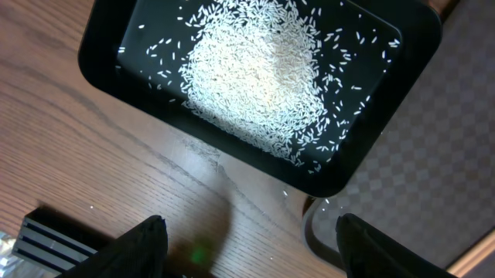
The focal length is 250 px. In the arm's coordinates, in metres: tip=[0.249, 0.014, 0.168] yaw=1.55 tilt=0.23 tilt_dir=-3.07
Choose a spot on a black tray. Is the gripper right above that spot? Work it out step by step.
Black tray: at (407, 22)
Where the gripper would land: (252, 134)
Offset right in the picture ≈ 0.139 m
Offset up in the picture ≈ 0.108 m
Picture right, in the arm's axes = (cos(yaw), sin(yaw)) = (cos(1.55), sin(1.55)) = (0.021, 1.000)
Picture up, in the arm's axes = (-sin(yaw), cos(yaw)) = (-1.000, 0.021)
Move = offset right × picture right + offset up × picture up = 0.139 × (0.021, 1.000) + 0.108 × (-1.000, 0.021) = (-0.105, 0.141) m
New position = tip + move = (0.249, 0.014) + (-0.105, 0.141) = (0.144, 0.155) m
Length of the move = √((-0.105)² + 0.141²) = 0.176 m
Lined up (within 0.02 m)? 0.176 ≥ 0.02, so no
